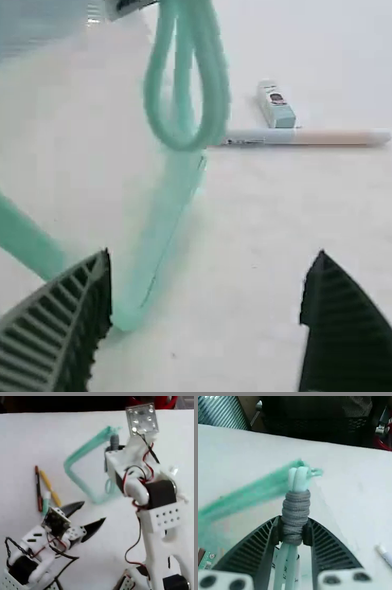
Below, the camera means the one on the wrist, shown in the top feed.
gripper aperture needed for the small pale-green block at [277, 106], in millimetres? 22
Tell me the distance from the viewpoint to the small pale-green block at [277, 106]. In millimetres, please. 396
